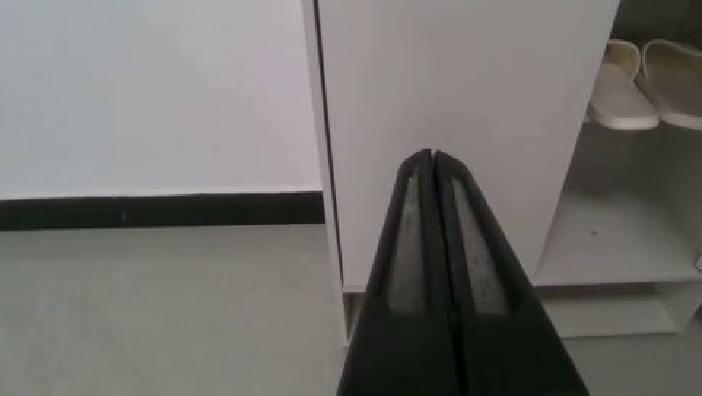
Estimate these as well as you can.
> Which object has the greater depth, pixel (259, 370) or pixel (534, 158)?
Pixel (259, 370).
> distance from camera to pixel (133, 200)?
Roughly 80.5 cm.
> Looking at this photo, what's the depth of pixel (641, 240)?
Roughly 60.8 cm.
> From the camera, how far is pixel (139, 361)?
Roughly 67.7 cm.
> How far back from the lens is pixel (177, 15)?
Roughly 61.4 cm.
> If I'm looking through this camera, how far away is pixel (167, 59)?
Roughly 65.3 cm.
